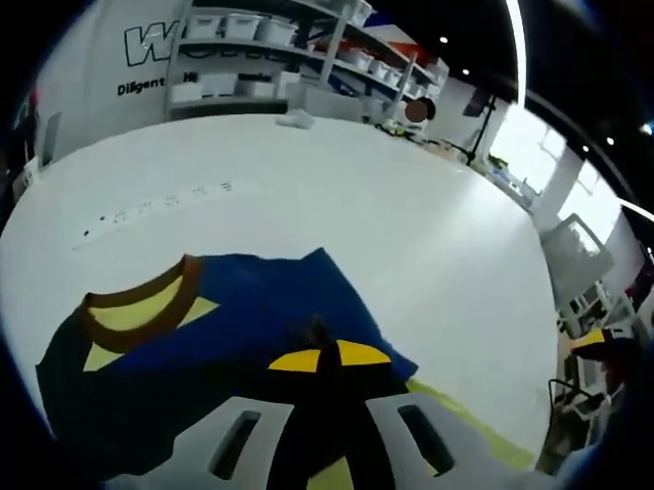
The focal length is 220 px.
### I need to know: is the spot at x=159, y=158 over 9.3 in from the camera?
yes

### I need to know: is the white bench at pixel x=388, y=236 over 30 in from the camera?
no

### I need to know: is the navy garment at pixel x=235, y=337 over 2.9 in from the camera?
yes

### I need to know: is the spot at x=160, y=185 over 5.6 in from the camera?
yes

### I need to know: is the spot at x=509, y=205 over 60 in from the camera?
no

